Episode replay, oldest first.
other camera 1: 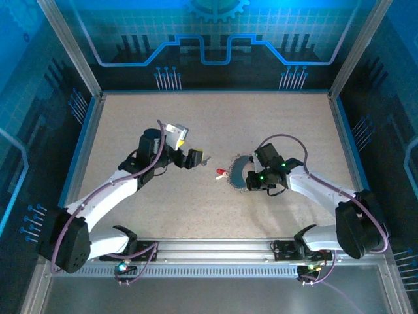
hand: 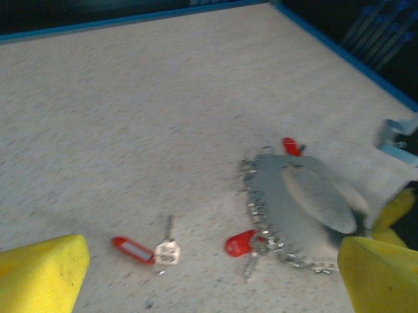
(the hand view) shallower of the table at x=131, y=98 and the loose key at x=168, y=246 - The loose key
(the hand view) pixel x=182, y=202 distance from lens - 12 in
